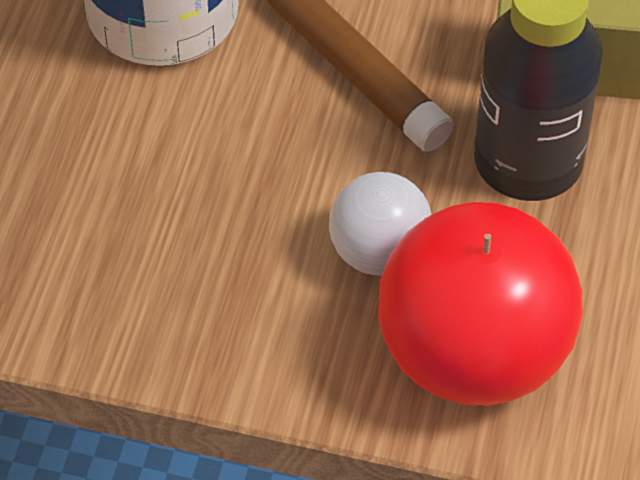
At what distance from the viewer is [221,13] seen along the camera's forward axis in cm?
96.5

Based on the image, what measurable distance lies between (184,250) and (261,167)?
2.12 inches

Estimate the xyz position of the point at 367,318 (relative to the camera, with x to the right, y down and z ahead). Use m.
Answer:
(0.020, 0.033, 0.905)

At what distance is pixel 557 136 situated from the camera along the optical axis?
35.48 inches

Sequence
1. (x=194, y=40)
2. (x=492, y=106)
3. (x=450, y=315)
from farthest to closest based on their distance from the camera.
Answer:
(x=194, y=40) → (x=492, y=106) → (x=450, y=315)

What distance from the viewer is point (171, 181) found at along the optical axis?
94.4cm

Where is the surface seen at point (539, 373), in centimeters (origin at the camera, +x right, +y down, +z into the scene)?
(8.5, 5.2, 84.3)

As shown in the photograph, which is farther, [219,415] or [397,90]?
[397,90]

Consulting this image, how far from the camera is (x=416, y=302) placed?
32.88 inches

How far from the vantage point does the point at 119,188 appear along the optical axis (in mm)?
942

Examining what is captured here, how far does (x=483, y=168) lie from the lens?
3.081ft

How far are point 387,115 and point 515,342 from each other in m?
0.162

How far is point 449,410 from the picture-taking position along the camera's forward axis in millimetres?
880

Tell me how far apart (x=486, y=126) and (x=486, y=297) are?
113 mm

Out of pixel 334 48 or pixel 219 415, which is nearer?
pixel 219 415

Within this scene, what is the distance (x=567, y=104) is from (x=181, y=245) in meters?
0.174

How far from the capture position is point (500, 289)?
0.827 metres
